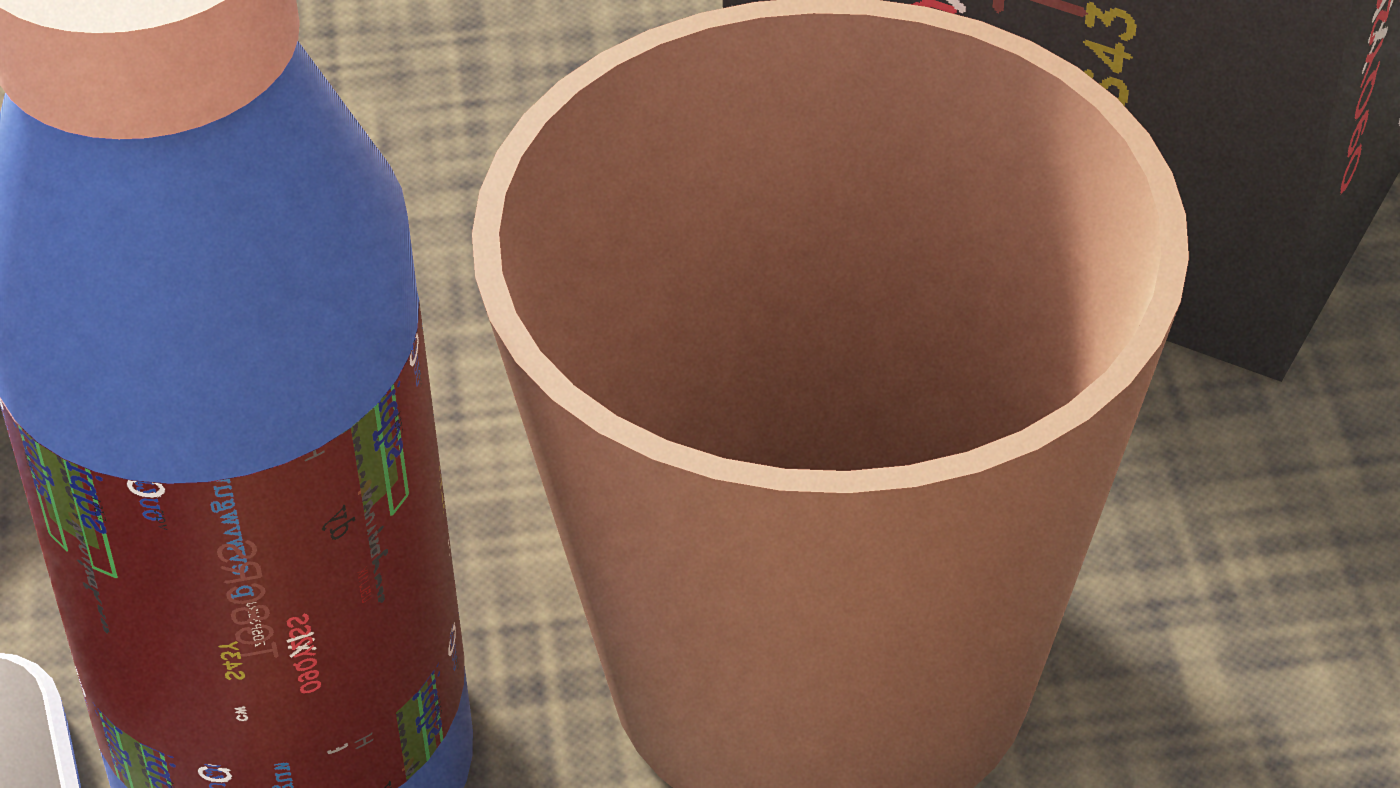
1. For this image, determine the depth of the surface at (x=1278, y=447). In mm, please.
403 millimeters
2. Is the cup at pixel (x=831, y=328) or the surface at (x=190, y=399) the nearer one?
the surface at (x=190, y=399)
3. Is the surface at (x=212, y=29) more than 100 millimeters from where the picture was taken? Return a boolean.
true
